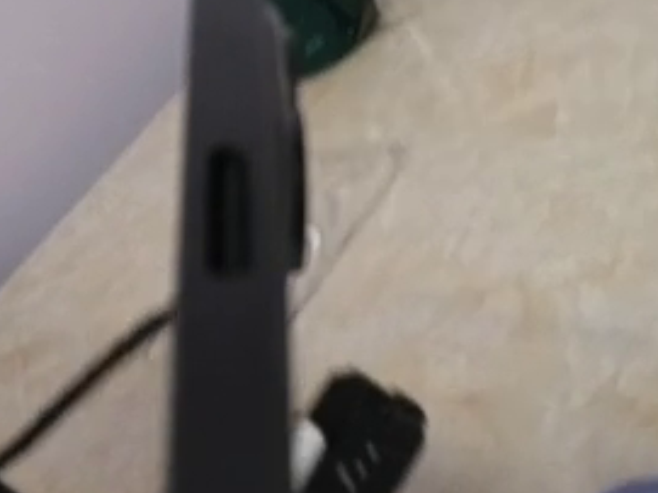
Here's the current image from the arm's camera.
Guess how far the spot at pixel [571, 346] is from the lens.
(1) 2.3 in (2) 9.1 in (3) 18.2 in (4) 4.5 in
3
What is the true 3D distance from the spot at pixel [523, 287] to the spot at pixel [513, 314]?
0.6 in.
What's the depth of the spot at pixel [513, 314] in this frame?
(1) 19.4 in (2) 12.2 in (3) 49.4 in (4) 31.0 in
1
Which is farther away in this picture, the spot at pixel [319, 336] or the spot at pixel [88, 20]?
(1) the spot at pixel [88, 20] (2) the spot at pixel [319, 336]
1
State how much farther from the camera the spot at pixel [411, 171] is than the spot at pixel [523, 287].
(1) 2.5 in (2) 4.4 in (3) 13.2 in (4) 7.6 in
2
